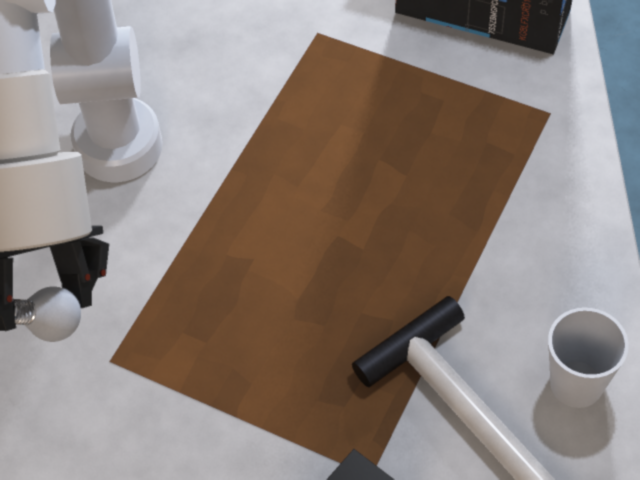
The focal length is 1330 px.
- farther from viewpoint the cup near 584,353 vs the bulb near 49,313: The cup
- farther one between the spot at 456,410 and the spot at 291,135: The spot at 291,135
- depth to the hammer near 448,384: 116.7 centimeters
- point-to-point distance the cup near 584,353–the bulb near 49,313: 51.7 centimeters
